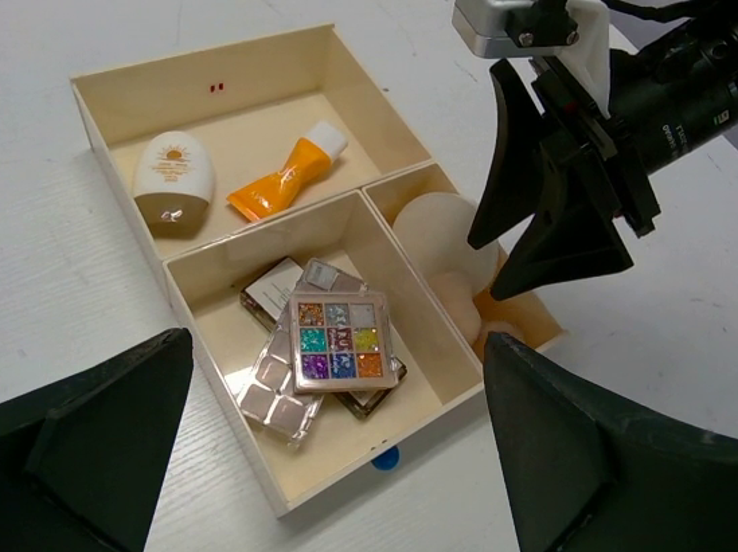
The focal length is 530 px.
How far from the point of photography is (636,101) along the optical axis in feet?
0.833

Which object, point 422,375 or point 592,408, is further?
point 422,375

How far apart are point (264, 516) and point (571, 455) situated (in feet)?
0.968

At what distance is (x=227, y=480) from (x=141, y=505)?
243 millimetres

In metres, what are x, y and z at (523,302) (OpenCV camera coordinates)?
(0.114, 0.020, 0.394)

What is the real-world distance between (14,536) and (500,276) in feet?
0.908

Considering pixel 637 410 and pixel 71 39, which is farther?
pixel 71 39

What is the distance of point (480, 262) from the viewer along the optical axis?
15.53 inches

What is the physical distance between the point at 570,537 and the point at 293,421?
0.882 feet

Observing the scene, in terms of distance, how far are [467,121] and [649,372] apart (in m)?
0.301

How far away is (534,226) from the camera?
285 mm

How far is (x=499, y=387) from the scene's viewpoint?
132 mm

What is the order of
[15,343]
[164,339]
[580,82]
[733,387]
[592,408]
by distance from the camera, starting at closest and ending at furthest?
[592,408]
[164,339]
[580,82]
[15,343]
[733,387]

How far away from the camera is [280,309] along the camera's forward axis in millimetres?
386

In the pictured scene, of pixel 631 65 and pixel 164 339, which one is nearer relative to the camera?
pixel 164 339

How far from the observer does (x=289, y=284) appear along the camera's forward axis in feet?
1.308

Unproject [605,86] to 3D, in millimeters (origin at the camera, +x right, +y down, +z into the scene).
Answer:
(108, -87, 244)

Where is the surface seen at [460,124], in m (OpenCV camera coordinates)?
(0.095, -0.158, 0.554)

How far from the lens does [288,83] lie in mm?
493

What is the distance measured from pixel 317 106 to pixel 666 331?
15.27 inches

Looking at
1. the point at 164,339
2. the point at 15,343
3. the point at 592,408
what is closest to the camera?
the point at 592,408

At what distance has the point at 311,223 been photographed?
38.7 centimetres

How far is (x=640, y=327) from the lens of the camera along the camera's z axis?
48.4 cm
